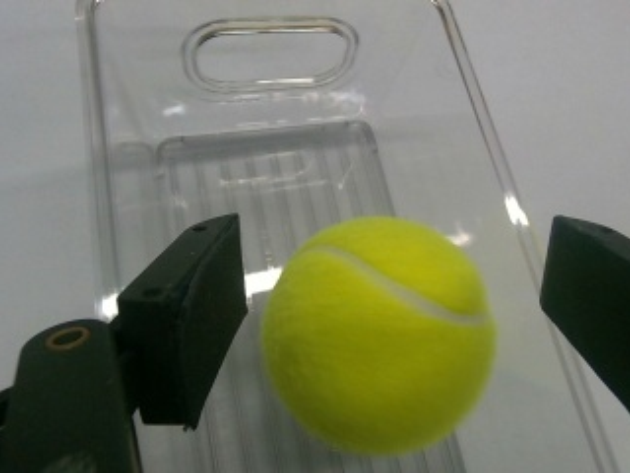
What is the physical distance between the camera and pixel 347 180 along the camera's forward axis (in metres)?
0.19

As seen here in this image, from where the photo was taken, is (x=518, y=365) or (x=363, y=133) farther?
(x=363, y=133)

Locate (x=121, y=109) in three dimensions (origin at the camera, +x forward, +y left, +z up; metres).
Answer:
(0.190, 0.082, 0.054)

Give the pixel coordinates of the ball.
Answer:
(378, 334)

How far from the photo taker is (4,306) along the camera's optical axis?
0.16 m

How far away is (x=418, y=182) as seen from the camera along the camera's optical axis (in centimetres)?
19.5

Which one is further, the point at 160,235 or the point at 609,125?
the point at 609,125

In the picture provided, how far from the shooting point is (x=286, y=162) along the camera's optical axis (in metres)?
0.19

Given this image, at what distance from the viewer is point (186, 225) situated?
176 millimetres

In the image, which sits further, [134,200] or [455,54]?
[455,54]

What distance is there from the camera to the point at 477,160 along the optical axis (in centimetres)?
20.2

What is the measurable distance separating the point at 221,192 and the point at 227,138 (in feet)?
0.08

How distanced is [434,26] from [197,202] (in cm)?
15.5

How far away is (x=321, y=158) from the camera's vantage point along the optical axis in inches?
7.56

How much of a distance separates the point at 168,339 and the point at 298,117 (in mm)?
148

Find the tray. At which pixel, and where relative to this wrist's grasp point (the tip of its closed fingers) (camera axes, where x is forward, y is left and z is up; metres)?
[268,54], offset (0.097, 0.041, 0.089)

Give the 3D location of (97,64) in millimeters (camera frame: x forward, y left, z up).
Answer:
(195, 95, 76)

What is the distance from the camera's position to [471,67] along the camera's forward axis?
218mm

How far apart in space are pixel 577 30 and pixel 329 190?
18.4cm
